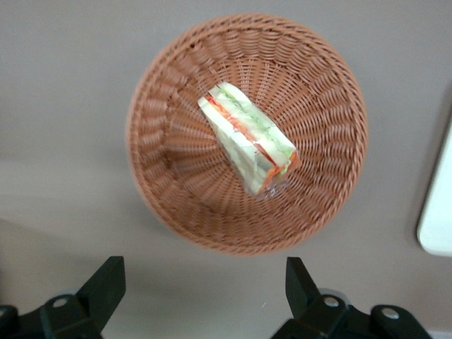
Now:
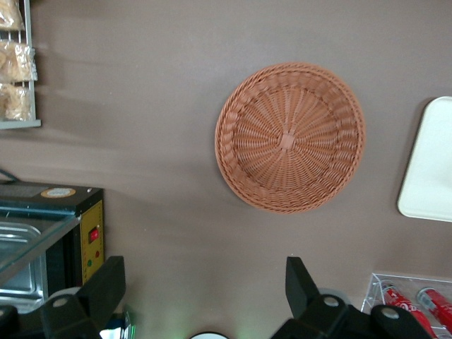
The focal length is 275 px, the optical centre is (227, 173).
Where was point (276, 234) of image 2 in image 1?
[239, 277]
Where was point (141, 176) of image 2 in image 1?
[37, 197]
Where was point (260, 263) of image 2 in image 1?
[219, 316]
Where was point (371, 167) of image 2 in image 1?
[378, 181]
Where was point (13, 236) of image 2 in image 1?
out of view
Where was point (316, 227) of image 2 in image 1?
hidden
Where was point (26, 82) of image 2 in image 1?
out of view
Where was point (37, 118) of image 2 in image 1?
out of view
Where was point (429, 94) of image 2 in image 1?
out of view
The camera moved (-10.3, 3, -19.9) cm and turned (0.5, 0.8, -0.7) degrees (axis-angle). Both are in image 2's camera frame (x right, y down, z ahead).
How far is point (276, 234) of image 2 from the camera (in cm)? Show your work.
In image 1: (239, 277)
Lens distortion: small
Corrected for the turn = (239, 277) rotated by (-0.5, -0.8, 0.7) degrees = (234, 280)
Parallax in y = 280 − 234 = 46 px
Pixels from centre = 280 − 173 = 107 px
Depth = (focal length × move down − pixels from centre × move ahead) ÷ parallax = (275 × 3 − 107 × (-19.9)) ÷ 46 = (825 − (-2129.3)) ÷ 46 = 2954.3 ÷ 46 = 64.2 cm
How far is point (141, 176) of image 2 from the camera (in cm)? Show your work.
In image 1: (37, 197)
Lens distortion: small
Corrected for the turn = (37, 197) rotated by (-0.5, -0.8, 0.7) degrees = (31, 197)
Parallax in x = 31 − 141 = -110 px
Pixels from centre = 31 − 227 = -196 px
Depth = (focal length × move right − pixels from centre × move ahead) ÷ parallax = (275 × (-10.3) − (-196) × (-19.9)) ÷ (-110) = (-2832.5 − 3900.4) ÷ (-110) = -6732.9 ÷ (-110) = 61.2 cm
